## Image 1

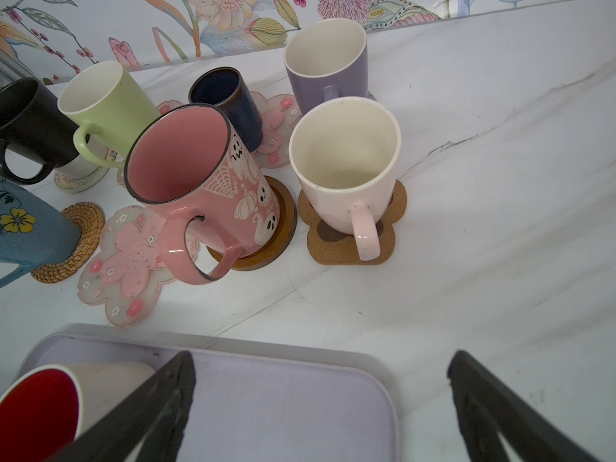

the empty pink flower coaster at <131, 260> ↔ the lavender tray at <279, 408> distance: 0.24 meters
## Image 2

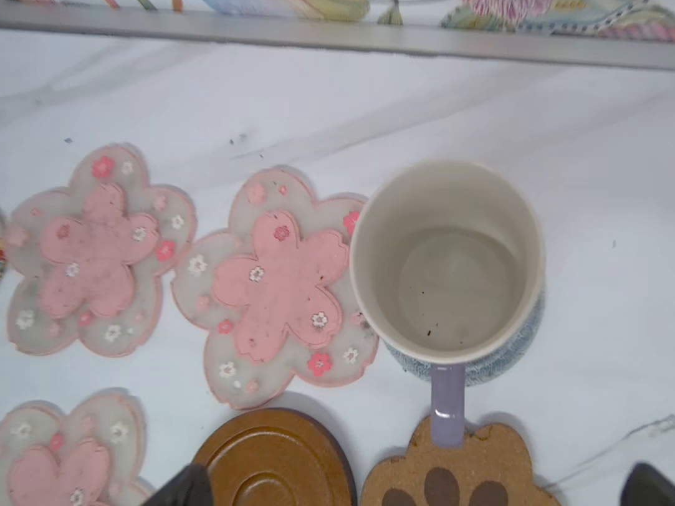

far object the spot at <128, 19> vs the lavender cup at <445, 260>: the spot at <128, 19>
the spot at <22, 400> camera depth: 0.34 meters
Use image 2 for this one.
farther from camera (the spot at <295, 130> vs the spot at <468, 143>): the spot at <295, 130>
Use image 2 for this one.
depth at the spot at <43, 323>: 0.35 meters
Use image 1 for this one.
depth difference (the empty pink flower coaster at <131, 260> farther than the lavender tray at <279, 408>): 0.10 meters
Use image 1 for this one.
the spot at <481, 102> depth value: 0.29 meters
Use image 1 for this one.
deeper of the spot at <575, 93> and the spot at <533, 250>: the spot at <575, 93>
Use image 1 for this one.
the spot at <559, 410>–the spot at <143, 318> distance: 0.38 meters
